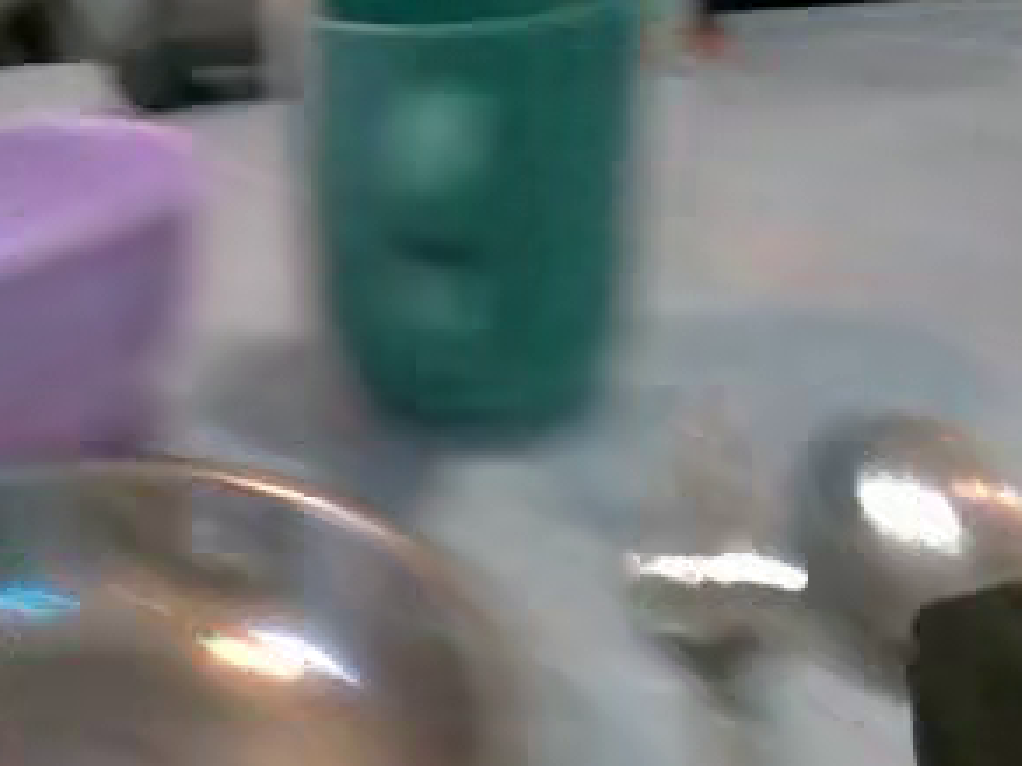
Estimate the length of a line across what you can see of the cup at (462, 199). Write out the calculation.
True size ≈ 6.9 cm
Opposite edges: (313, 199), (631, 199)
Size in pixels = 631 - 313 = 318 px
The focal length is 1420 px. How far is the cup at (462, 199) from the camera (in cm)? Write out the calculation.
Distance from the camera = focal length * true size / size in pixels = 1420 * 6.9 / 318 = 30.8 cm
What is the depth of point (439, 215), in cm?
29.4
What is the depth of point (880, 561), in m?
0.26
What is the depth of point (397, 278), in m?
0.31
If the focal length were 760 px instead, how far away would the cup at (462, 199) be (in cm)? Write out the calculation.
Distance from the camera = focal length * true size / size in pixels = 760 * 6.9 / 318 = 16.5 cm
